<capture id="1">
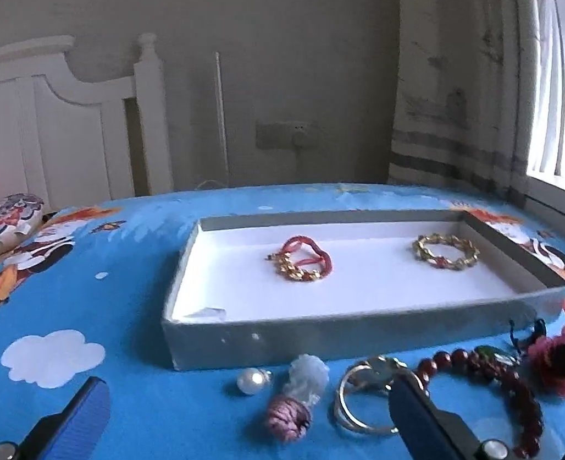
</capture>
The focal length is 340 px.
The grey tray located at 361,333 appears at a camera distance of 17.5 cm.
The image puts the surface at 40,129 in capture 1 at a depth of 86.4 cm.
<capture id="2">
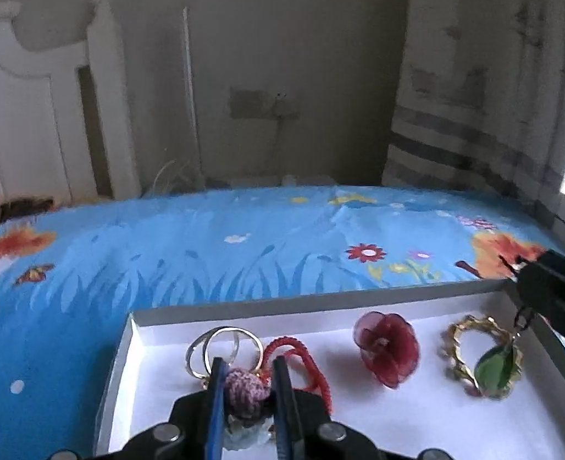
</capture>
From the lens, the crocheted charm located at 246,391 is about 9.6 cm away.
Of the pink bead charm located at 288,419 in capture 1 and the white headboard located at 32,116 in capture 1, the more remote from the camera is the white headboard.
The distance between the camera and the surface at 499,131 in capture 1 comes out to 55.5 cm.
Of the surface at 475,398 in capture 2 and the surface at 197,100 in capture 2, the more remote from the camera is the surface at 197,100 in capture 2.
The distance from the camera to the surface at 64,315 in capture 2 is 23.1 cm.
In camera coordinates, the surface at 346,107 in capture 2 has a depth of 86.5 cm.
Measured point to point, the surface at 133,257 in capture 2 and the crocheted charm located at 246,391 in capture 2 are 24.9 cm apart.
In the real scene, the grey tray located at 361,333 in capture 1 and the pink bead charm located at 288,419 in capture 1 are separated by 6.6 cm, point to point.
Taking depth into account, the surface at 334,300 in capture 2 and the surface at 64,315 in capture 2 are 21.5 cm apart.
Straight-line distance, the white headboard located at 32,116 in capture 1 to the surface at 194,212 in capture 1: 86.9 cm.
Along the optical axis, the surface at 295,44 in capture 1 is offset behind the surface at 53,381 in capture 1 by 75.8 cm.
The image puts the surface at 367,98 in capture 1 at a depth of 98.4 cm.
